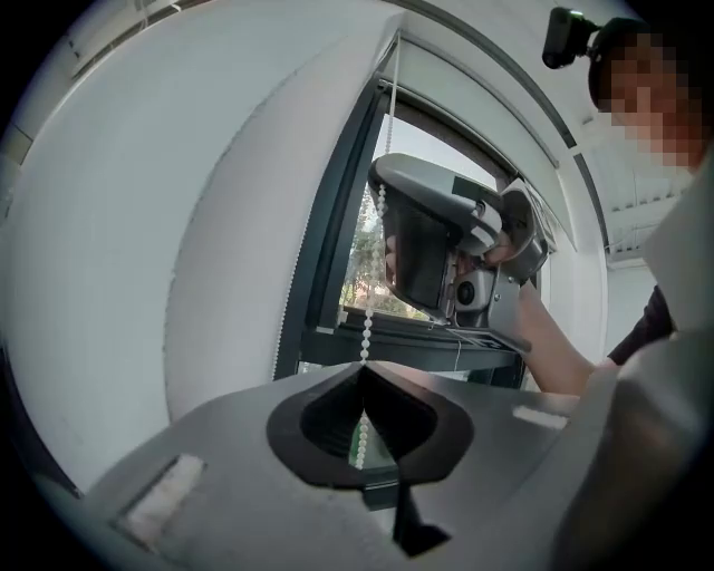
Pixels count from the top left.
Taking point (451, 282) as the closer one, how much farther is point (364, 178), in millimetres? 200
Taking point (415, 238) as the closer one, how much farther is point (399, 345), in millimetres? 210
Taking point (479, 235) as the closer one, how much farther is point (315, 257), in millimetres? 152
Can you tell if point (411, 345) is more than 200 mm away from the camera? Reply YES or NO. YES
